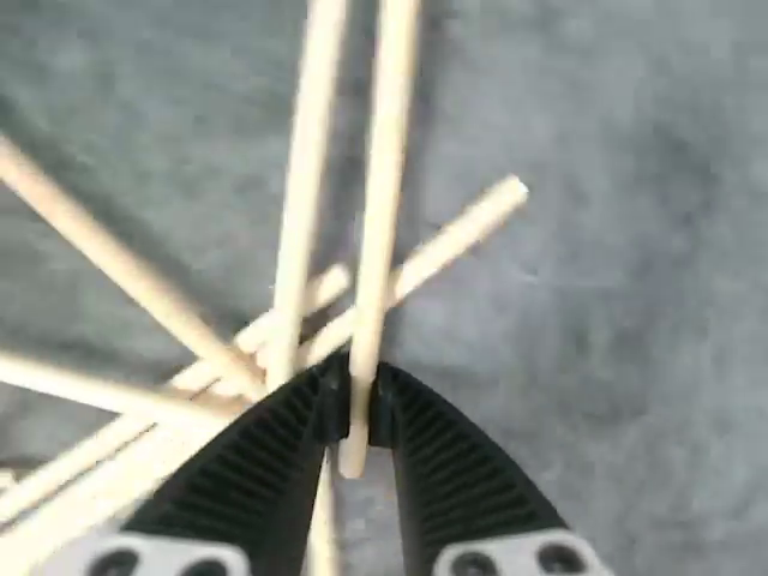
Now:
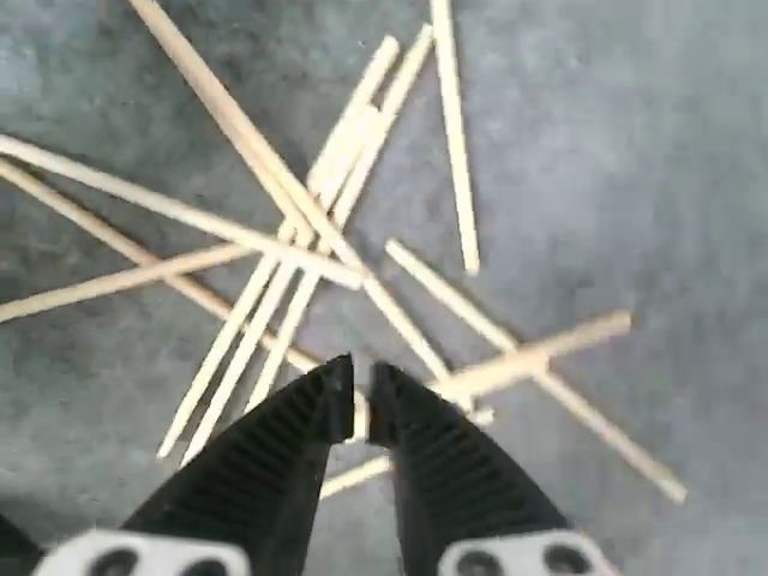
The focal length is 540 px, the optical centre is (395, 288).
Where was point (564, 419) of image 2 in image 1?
out of view
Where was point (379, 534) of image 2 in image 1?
out of view
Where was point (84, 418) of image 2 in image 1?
out of view
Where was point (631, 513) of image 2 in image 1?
out of view
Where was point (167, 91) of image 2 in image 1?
out of view
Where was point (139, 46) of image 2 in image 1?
out of view
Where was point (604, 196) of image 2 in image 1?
hidden
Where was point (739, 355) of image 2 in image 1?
out of view
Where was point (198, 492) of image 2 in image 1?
on the gripper
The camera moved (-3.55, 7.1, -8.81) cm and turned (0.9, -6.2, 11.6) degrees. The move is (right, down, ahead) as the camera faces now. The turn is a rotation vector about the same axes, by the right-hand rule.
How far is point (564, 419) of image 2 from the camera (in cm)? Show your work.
In image 1: out of view, so can't triangulate
Depth by eye: about 24.7 cm
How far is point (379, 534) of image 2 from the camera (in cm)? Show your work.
In image 1: out of view, so can't triangulate
Depth by eye: about 26.5 cm
